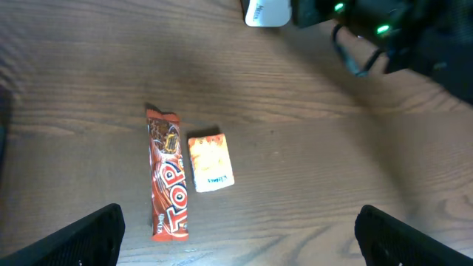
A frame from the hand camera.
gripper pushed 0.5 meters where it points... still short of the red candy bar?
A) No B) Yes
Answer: A
